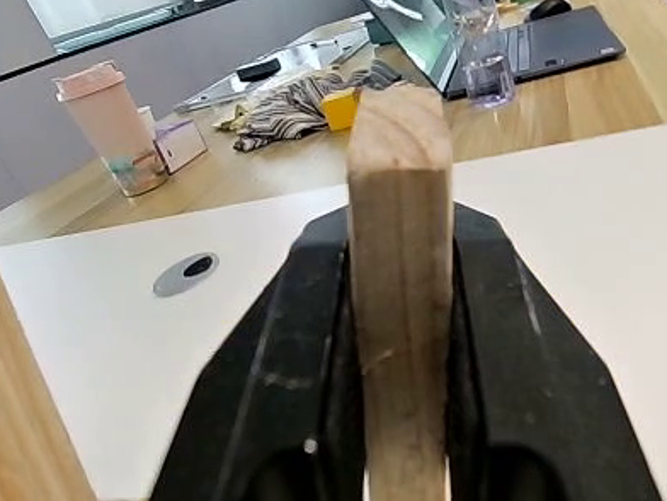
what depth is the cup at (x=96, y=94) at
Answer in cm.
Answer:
Roughly 69.6 centimeters.
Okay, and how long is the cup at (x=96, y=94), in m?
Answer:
That's around 0.179 meters.
